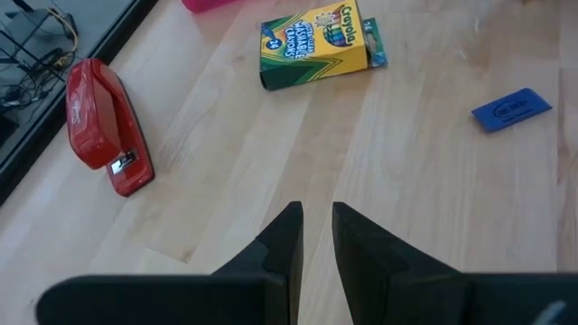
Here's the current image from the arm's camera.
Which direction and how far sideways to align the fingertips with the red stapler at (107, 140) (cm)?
17 cm to the left
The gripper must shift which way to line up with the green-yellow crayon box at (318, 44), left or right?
right
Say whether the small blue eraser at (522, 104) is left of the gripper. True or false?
false
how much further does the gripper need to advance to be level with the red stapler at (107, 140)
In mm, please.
139 mm
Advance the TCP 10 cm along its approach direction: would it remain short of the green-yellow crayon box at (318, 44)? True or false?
true
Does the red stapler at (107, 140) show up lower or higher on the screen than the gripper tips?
higher
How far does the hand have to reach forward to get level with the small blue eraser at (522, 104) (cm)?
12 cm
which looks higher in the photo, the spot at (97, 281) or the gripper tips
the gripper tips
